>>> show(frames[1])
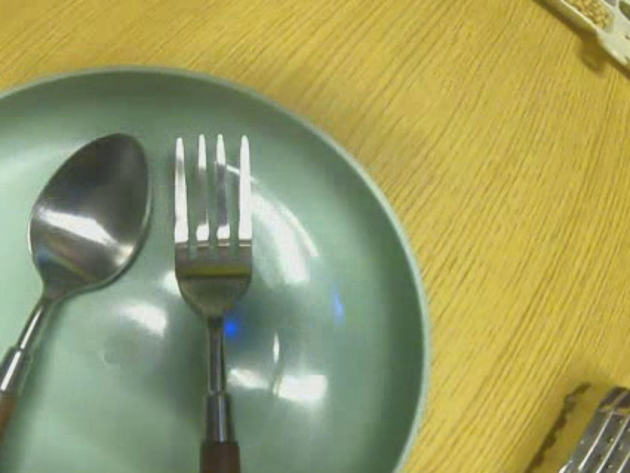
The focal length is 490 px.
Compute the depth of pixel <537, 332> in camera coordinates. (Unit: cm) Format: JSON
{"value_cm": 19.7}
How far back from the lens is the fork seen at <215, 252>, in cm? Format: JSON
{"value_cm": 16.0}
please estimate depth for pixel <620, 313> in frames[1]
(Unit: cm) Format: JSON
{"value_cm": 21.3}
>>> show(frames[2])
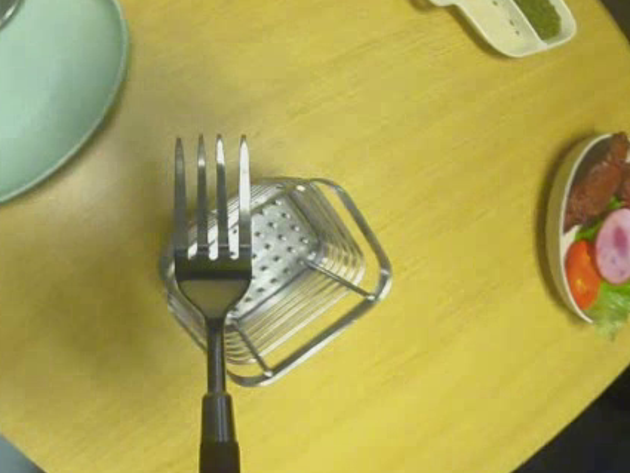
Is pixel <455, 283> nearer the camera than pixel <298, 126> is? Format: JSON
{"value": false}
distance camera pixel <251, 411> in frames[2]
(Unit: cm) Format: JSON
{"value_cm": 33.4}
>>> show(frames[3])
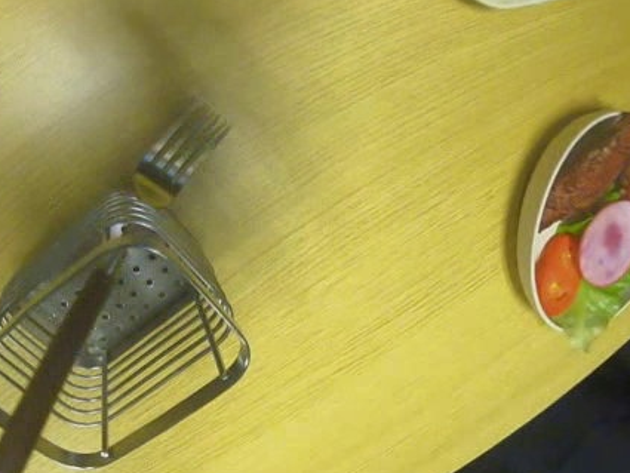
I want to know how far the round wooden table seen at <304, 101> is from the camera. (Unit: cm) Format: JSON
{"value_cm": 25.4}
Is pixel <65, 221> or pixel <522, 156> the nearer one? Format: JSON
{"value": "pixel <65, 221>"}
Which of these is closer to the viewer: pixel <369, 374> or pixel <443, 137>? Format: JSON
{"value": "pixel <443, 137>"}
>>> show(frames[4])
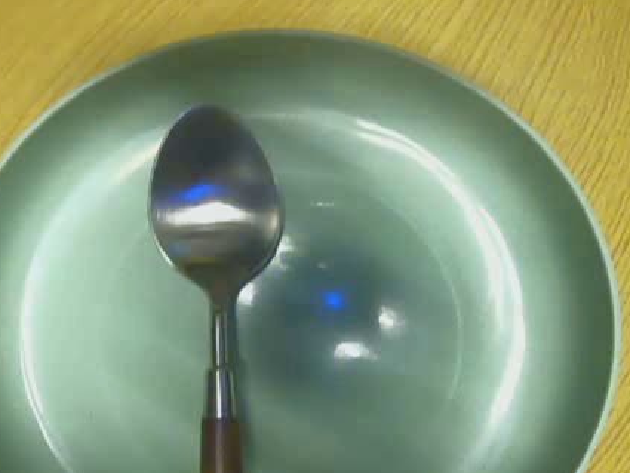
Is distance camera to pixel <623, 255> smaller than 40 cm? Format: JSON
{"value": true}
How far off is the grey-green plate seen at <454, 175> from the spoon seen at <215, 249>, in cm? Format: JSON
{"value_cm": 8.2}
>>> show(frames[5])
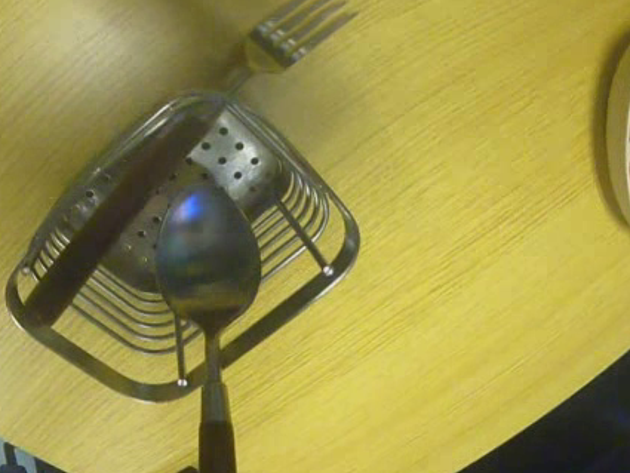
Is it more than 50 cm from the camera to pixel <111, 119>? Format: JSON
{"value": false}
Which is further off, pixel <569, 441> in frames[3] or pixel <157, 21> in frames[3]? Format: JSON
{"value": "pixel <569, 441> in frames[3]"}
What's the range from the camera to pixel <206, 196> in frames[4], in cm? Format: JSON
{"value_cm": 13.7}
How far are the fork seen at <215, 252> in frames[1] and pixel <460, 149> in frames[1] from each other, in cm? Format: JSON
{"value_cm": 12.3}
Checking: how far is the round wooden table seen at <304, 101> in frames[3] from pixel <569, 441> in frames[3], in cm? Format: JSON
{"value_cm": 62.5}
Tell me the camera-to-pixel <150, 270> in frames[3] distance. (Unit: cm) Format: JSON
{"value_cm": 24.5}
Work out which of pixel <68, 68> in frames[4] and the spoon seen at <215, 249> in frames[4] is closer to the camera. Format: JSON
{"value": "spoon seen at <215, 249> in frames[4]"}
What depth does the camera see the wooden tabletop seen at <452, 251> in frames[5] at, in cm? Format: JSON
{"value_cm": 28.9}
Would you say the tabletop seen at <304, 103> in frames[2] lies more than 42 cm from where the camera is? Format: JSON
{"value": false}
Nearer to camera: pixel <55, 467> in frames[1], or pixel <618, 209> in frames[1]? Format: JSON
{"value": "pixel <55, 467> in frames[1]"}
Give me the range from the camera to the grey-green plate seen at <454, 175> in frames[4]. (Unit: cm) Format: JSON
{"value_cm": 15.7}
